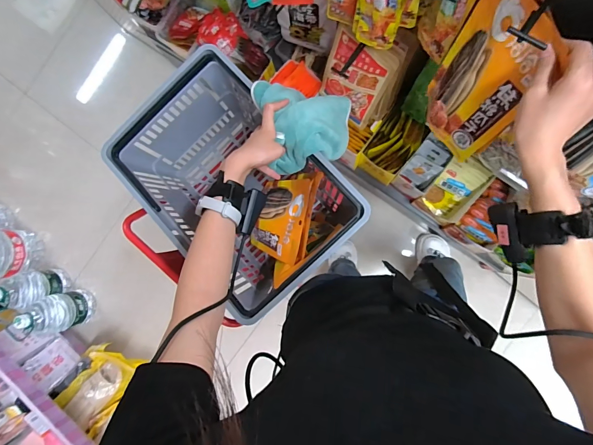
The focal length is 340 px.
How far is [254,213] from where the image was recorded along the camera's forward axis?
1.633 feet

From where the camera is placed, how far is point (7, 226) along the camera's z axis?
1.618 m

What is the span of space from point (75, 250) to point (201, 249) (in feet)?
5.156

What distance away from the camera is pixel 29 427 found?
1171 millimetres

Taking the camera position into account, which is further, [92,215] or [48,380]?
[92,215]

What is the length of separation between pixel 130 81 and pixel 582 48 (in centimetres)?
212.8

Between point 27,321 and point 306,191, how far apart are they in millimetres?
1382

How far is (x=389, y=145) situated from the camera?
0.995 meters

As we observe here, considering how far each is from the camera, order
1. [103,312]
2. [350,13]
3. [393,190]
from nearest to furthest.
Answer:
[350,13] < [393,190] < [103,312]

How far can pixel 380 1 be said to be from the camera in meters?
0.519

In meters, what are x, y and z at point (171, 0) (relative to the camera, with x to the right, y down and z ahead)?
(-0.451, -0.800, 1.199)

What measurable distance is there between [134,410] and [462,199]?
1.005 metres

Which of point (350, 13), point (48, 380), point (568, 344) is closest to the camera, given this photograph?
point (568, 344)

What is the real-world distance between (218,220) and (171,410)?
22.4cm

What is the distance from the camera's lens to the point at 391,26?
1.840ft

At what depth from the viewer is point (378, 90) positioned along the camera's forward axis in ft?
2.625

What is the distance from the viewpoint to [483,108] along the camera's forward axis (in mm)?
468

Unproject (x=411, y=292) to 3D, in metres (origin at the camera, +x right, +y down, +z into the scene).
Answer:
(0.141, 0.087, 0.430)

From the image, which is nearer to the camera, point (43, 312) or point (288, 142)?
point (288, 142)

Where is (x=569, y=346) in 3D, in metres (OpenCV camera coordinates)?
(0.266, 0.121, 0.345)

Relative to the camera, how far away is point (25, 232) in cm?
160.7

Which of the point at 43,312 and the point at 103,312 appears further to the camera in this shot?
the point at 103,312

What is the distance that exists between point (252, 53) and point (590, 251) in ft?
3.196
